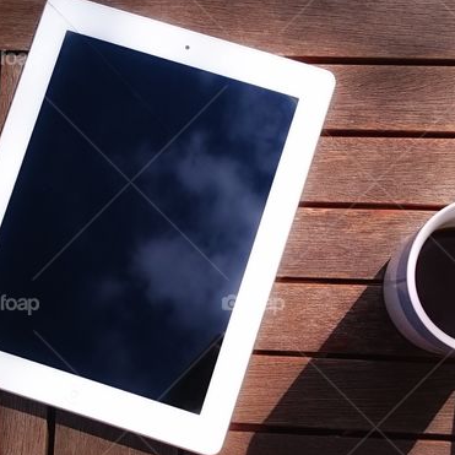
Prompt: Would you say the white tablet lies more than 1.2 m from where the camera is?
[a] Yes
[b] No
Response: b

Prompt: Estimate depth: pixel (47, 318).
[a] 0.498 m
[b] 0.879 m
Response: a

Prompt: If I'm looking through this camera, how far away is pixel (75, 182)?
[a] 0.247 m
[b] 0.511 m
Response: b

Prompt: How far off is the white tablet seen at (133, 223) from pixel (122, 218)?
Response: 0.007 m

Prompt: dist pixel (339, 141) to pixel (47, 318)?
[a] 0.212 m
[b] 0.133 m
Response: a

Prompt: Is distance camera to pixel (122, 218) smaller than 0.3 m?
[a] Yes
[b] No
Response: b

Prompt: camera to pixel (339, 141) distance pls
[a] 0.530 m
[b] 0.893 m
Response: a

